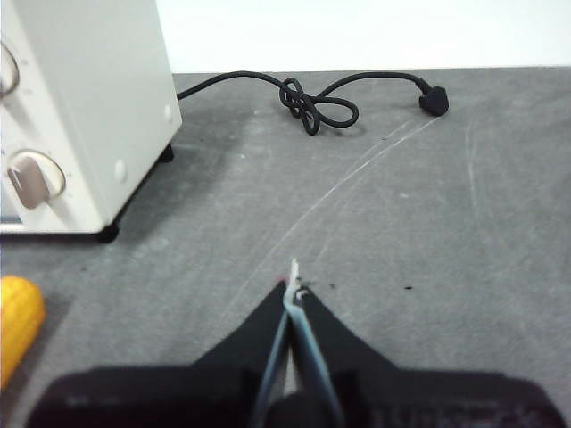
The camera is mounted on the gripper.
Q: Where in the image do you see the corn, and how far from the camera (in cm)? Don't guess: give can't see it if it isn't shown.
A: (19, 323), 24.1cm
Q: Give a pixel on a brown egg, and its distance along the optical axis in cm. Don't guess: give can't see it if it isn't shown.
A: can't see it
